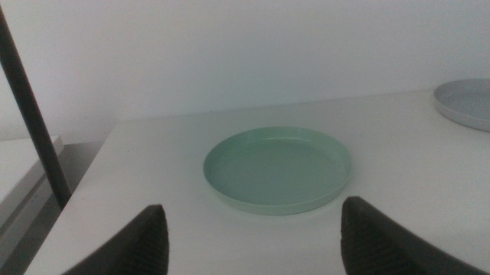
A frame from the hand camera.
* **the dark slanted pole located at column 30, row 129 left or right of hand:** left
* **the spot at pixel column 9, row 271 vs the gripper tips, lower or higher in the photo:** lower
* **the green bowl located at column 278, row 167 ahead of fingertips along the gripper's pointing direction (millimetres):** 320
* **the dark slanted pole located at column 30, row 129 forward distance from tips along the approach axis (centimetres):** 28
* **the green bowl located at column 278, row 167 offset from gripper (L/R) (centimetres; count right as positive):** 4
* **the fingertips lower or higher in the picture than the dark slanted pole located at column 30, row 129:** lower
